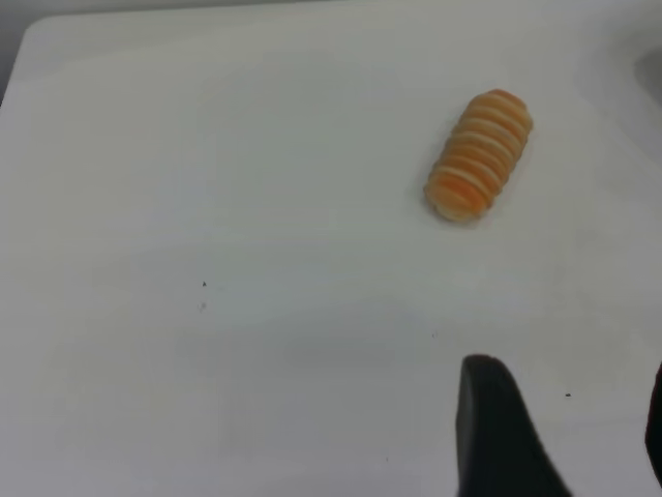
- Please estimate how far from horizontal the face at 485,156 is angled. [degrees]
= 11
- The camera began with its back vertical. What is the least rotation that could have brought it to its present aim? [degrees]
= 58
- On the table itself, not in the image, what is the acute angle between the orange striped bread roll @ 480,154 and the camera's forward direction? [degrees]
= 31
